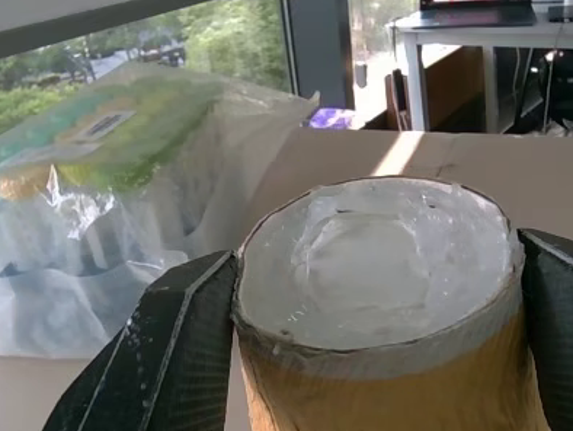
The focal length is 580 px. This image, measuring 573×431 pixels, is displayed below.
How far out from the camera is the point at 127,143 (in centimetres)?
36.6

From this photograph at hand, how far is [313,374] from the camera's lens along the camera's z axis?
0.281 feet

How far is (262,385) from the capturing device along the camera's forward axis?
3.79 inches

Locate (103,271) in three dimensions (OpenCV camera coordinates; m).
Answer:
(-0.105, 0.033, 0.336)

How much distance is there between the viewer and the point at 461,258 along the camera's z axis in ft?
0.314

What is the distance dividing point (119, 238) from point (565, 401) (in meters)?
0.283

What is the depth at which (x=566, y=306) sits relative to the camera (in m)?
0.079

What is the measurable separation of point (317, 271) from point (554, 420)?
0.046m

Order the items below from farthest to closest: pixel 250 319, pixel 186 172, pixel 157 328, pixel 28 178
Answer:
pixel 186 172 → pixel 28 178 → pixel 250 319 → pixel 157 328

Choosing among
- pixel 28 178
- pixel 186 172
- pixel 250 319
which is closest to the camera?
pixel 250 319

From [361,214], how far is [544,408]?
5.0 centimetres

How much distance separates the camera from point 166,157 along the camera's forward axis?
375mm

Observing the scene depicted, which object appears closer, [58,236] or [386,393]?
[386,393]

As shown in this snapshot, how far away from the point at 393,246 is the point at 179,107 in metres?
0.355

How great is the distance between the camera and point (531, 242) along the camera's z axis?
0.096m

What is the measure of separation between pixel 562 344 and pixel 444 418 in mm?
21

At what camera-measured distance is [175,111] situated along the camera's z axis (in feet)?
1.398

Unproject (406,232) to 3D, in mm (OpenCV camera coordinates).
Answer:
(23, 3, 109)

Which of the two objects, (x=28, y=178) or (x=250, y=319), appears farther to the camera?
(x=28, y=178)

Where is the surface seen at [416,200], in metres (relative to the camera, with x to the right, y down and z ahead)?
(0.027, -0.003, 0.117)

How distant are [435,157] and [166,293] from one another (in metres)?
0.442

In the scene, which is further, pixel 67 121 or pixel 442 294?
pixel 67 121

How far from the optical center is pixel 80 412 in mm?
64
